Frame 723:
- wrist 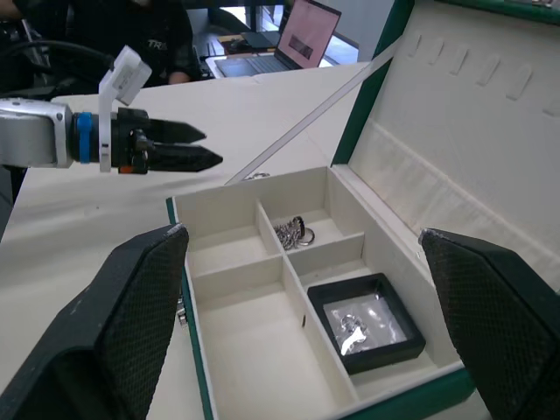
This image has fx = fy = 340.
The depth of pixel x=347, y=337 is 24.9 centimeters.
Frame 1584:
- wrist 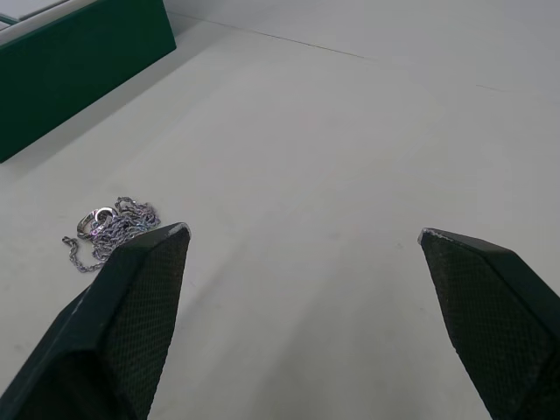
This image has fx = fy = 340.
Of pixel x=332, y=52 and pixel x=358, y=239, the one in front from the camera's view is pixel x=358, y=239.
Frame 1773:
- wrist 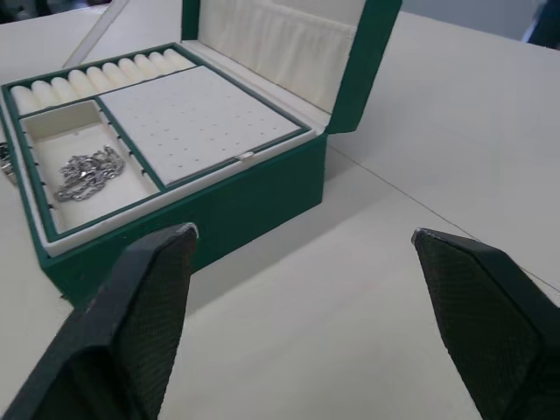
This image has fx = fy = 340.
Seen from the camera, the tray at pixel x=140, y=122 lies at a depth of 22.5 centimeters.
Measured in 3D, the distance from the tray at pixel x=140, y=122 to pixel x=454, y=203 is 22.2 centimeters.
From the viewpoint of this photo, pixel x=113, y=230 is 16.1 centimeters away.
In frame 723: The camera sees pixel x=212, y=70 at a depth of 119.6 centimeters.
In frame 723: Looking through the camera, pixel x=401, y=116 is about 30.0 centimeters away.
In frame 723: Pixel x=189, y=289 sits 22.7 centimeters from the camera.
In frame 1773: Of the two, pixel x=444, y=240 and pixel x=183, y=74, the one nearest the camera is pixel x=444, y=240.
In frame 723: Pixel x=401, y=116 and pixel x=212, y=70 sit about 104.1 centimeters from each other.
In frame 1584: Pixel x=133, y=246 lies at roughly 7.3 centimeters from the camera.
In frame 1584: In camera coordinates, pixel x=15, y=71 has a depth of 20.2 centimeters.
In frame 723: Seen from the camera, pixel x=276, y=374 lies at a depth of 24.2 centimeters.
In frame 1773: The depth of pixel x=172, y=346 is 8.0 centimeters.
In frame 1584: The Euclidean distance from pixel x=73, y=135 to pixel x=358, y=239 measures 19.7 centimeters.
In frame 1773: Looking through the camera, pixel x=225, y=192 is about 18.7 centimeters away.
